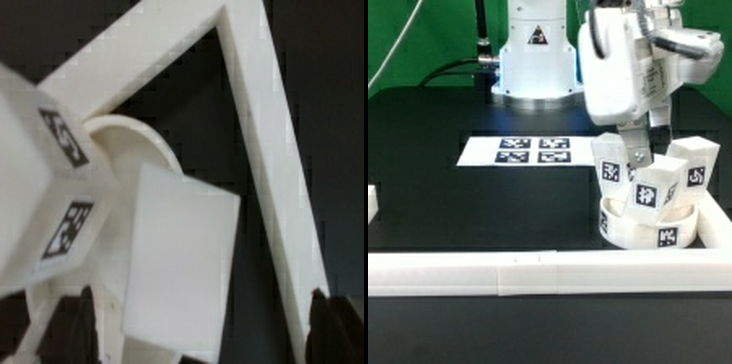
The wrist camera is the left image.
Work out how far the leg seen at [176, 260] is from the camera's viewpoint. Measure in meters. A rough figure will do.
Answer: Maybe 0.09 meters.
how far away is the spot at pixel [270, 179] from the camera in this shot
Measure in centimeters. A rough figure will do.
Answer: 15 centimeters or so.
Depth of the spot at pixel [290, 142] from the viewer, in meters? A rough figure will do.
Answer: About 0.15 meters from the camera.
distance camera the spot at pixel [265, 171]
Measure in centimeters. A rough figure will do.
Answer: Maybe 15 centimeters.
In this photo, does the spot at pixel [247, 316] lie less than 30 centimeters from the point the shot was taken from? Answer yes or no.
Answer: Yes.
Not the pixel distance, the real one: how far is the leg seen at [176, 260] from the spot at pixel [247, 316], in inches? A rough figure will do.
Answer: Best guess: 5 inches.
